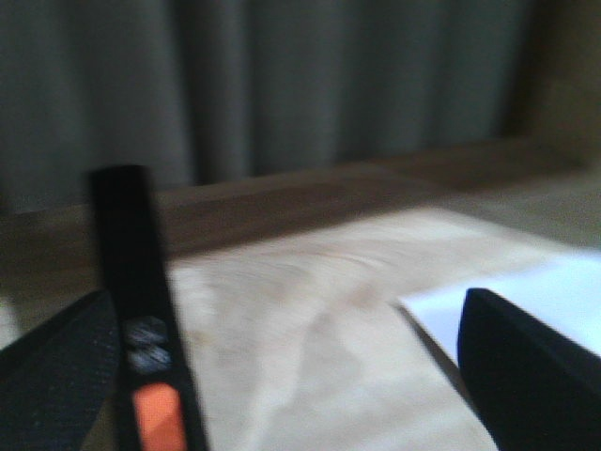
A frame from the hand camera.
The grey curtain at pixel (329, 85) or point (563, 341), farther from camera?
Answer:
The grey curtain at pixel (329, 85).
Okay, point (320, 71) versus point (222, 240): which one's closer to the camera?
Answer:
Point (222, 240).
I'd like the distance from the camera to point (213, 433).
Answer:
233mm.
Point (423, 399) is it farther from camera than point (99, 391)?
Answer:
Yes.
